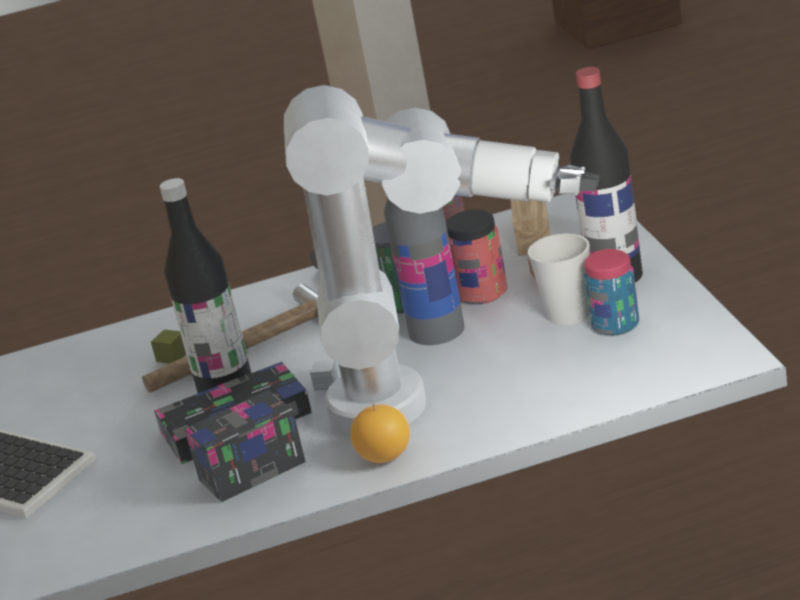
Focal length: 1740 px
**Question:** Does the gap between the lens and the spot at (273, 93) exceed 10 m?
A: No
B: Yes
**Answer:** A

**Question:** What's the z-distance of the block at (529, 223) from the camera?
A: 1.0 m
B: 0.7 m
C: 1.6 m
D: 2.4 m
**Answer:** D

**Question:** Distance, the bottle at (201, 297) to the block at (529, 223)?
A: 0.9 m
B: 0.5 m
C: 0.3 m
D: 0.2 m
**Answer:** B

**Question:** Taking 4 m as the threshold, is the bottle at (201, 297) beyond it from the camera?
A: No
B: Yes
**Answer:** A

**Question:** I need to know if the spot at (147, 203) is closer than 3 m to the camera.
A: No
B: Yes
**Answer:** A

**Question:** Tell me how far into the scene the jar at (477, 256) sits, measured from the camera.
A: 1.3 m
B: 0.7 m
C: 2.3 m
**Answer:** C

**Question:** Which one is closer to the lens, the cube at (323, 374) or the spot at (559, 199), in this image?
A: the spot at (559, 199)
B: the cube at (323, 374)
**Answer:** B

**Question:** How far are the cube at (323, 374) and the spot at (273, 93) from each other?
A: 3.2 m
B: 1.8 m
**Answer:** A

